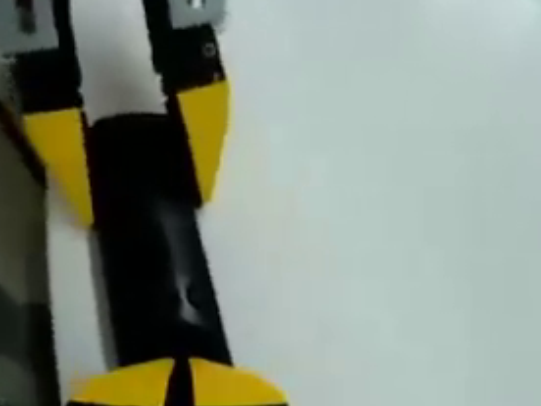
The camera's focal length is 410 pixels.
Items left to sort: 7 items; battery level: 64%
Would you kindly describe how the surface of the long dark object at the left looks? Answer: It looks mostly smooth, with a few shiny highlights toward its lower part.
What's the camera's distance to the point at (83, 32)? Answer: 20.9 centimeters.
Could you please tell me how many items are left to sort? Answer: There are 7 items left to sort.
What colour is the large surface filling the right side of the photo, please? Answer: White or very pale grey.
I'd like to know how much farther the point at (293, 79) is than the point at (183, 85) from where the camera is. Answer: 7.8 centimeters behind.
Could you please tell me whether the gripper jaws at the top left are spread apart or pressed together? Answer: The jaws at the top left are spread apart.
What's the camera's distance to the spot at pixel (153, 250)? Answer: 14.2 centimeters.
